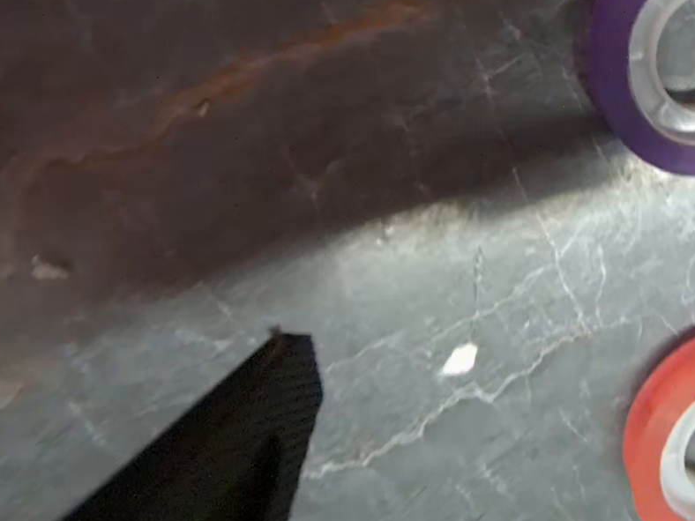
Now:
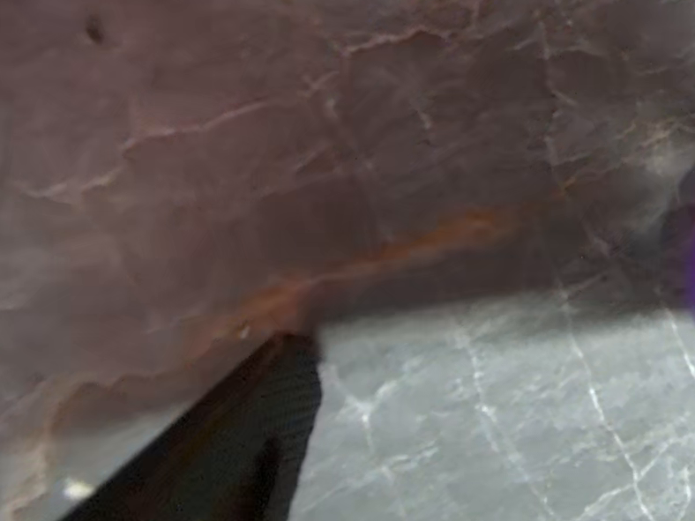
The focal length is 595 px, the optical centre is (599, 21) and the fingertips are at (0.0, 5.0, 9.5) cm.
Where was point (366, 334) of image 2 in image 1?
[313, 112]
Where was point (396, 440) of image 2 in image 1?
[342, 218]
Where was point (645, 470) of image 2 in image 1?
[564, 249]
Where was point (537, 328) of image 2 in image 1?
[463, 108]
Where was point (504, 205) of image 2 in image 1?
out of view
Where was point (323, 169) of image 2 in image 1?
out of view
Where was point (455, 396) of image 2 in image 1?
[394, 174]
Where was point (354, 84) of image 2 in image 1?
out of view
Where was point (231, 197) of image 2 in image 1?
out of view
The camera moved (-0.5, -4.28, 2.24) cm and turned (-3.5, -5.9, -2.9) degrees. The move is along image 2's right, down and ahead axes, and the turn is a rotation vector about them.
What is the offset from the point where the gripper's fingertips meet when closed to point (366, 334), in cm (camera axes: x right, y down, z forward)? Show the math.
Match in image 1: (313, 112)
Lens distortion: small
Corrected for the turn = (313, 112) rotated by (3.5, 5.9, 2.9) degrees = (384, 60)
Disparity in y = 60 - 334 = -274 px
Pixels from centre = 60 - 21 = 39 px
Depth = (focal length * move down - pixels from centre * move ahead) / disparity = (595 * (-4.28) - 39 * 2.24) / (-274) = (-2546.6 - 87.36) / (-274) = -2633.96 / (-274) = 9.6 cm
Right of the camera ≈ -3.8 cm
Down from the camera ≈ 4.8 cm
Offset = (right, down, depth) - fingertips = (-3.8, 4.8, 9.6) - (0.0, 5.0, 9.5) = (-3.8, -0.2, 0.1) cm
Between the fingers? maybe
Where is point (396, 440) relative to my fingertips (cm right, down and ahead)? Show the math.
Match in image 1: (342, 218)
Lens distortion: small
Corrected for the turn = (342, 218) rotated by (3.5, 5.9, 2.9) degrees = (407, 161)
Disparity in y = 161 - 440 = -279 px
Pixels from centre = 161 - 21 = 140 px
Depth = (focal length * move down - pixels from centre * move ahead) / disparity = (595 * (-4.28) - 140 * 2.24) / (-279) = (-2546.6 - 313.6) / (-279) = -2860.2 / (-279) = 10.3 cm
Right of the camera ≈ -3.5 cm
Down from the camera ≈ 6.8 cm
Offset = (right, down, depth) - fingertips = (-3.5, 6.8, 10.3) - (0.0, 5.0, 9.5) = (-3.5, 1.8, 0.8) cm
Between the fingers? no
